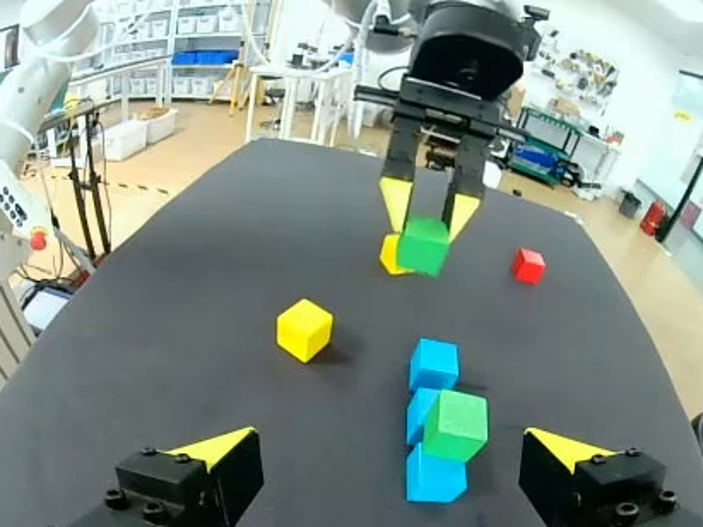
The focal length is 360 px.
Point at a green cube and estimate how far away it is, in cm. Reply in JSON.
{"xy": [455, 430], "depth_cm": 18.7}
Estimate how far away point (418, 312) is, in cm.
34.6
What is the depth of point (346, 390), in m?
0.26
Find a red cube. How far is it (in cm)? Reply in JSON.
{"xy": [527, 267], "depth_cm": 42.9}
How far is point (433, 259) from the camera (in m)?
0.25
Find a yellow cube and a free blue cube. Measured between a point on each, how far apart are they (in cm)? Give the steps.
Yellow cube: at (303, 327), depth ≈ 25.4 cm
Free blue cube: at (433, 370), depth ≈ 25.7 cm
Difference across the image ≈ 9.8 cm
Depth difference = 25.7 − 25.4 = 0.3 cm
Straight-line distance = √(difference across the image² + depth difference²) = √(9.8² + 0.3²) = 9.8 cm
